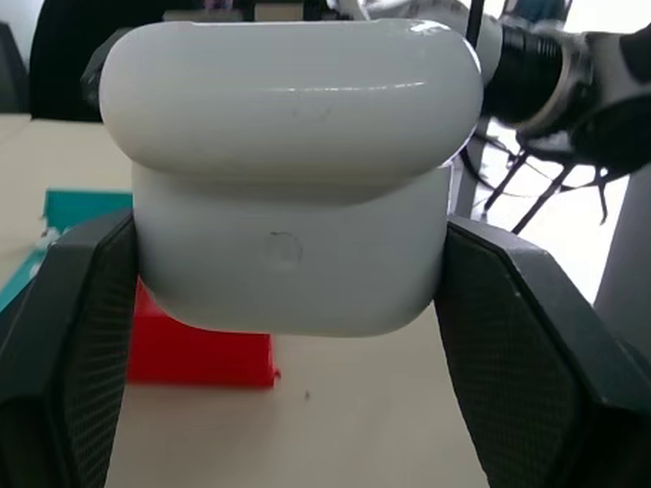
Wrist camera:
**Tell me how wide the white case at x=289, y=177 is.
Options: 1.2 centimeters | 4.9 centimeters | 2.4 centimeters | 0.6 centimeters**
4.9 centimeters

